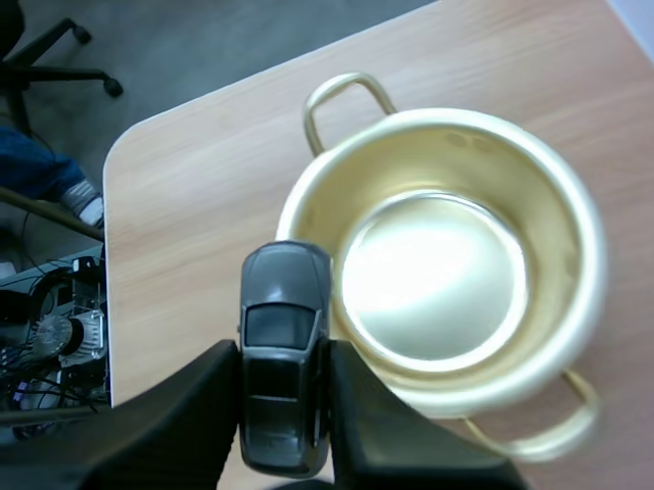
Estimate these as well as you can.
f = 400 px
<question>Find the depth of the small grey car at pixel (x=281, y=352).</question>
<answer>Estimated at 4.1 in.</answer>
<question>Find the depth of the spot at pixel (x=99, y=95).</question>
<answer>Estimated at 59.3 in.</answer>
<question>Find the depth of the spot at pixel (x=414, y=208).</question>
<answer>Estimated at 10.5 in.</answer>
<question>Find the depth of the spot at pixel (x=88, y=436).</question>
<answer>Estimated at 2.4 in.</answer>
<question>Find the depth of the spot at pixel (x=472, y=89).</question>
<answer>Estimated at 11.7 in.</answer>
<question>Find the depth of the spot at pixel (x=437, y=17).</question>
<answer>Estimated at 12.9 in.</answer>
